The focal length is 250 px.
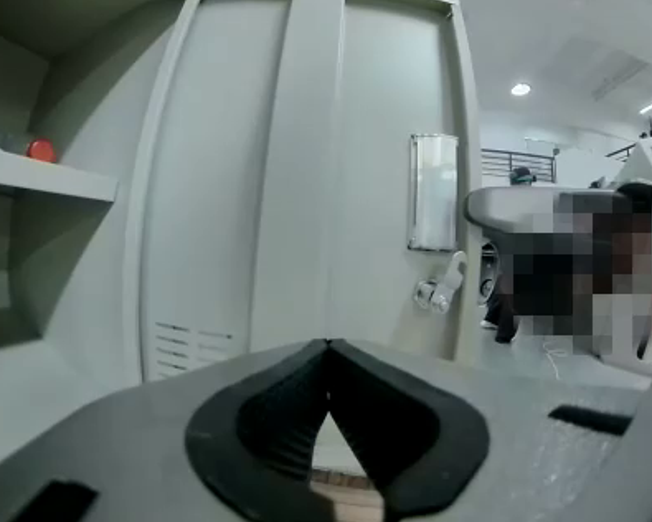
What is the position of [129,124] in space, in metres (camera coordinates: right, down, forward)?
(-0.184, -0.120, 0.173)

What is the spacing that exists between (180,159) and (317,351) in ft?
0.558

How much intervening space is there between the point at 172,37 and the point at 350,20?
15.0 centimetres

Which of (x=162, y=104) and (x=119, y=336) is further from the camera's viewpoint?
(x=119, y=336)

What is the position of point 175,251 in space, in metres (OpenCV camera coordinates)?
(-0.113, -0.004, 0.171)

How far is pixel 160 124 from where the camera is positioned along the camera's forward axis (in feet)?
0.497

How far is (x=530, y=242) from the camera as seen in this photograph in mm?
139

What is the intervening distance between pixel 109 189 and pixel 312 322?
206 mm

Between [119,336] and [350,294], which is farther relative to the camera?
[119,336]

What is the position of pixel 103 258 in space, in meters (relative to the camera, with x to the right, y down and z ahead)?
(-0.204, 0.005, 0.185)

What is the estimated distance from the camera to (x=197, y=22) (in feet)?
0.501

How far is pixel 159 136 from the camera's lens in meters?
0.154

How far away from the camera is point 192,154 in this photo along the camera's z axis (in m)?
0.166

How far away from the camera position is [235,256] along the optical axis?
17.2 cm

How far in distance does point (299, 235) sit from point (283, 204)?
2.2 centimetres

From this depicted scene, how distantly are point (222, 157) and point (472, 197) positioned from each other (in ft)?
0.586

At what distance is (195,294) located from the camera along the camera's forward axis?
0.571 feet

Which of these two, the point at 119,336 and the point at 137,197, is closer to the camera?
the point at 137,197

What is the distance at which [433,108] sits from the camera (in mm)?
151

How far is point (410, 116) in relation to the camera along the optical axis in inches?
5.99

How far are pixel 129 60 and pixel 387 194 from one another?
30.3 centimetres
